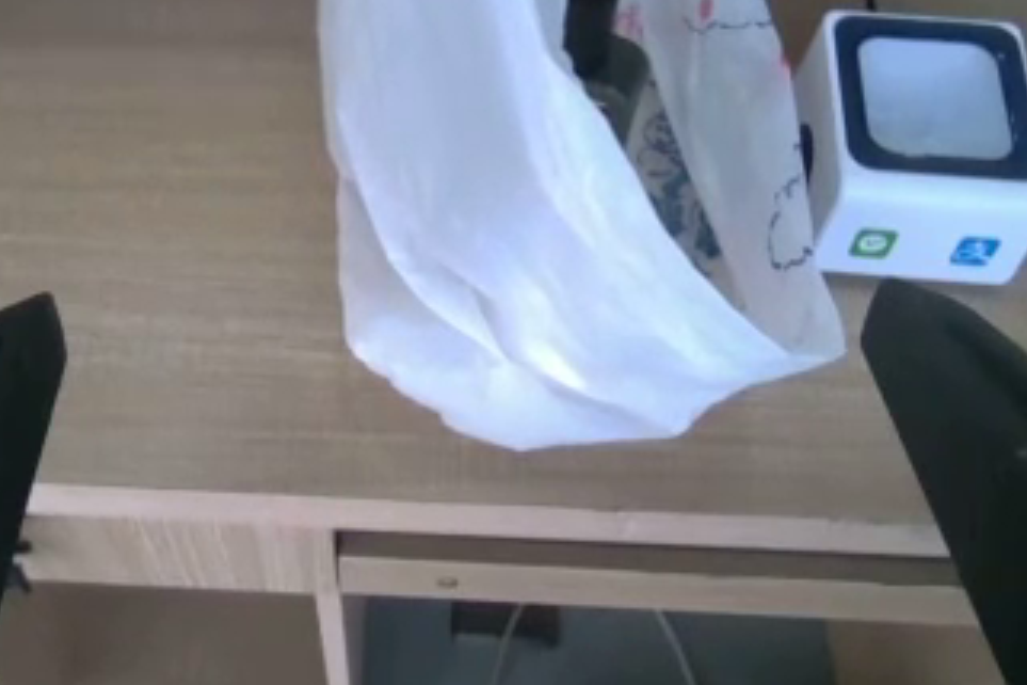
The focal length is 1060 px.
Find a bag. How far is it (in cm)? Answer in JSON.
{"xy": [542, 318], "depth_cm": 37.2}
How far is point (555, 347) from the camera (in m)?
0.38
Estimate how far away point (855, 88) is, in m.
0.47
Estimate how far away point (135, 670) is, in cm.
97.2
